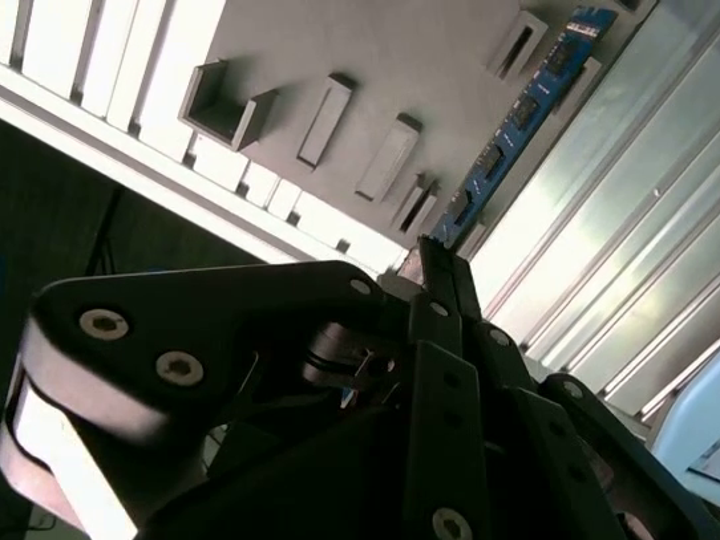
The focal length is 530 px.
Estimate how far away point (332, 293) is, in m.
0.108
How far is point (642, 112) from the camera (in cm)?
31.7
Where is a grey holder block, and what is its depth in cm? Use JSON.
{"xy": [234, 125], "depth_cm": 32.3}
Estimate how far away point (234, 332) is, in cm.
8.6
